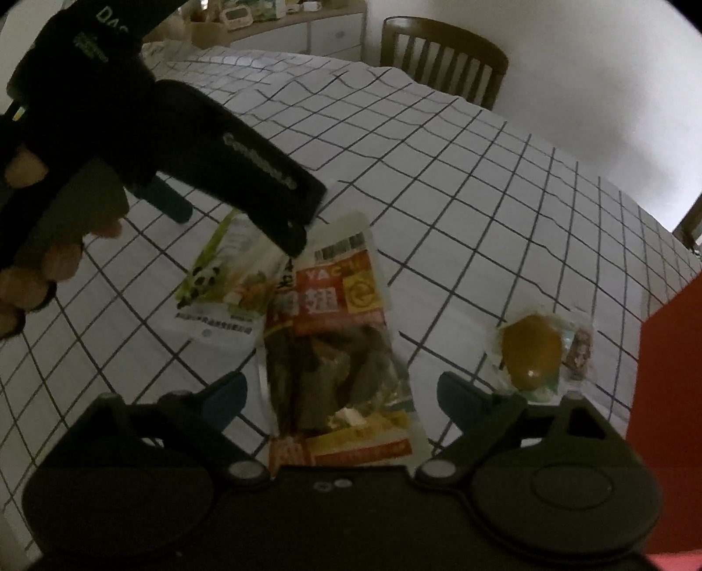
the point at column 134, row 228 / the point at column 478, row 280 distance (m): 0.279
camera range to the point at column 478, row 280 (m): 0.219
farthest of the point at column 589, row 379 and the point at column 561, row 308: point at column 561, row 308
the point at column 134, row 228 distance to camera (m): 0.234
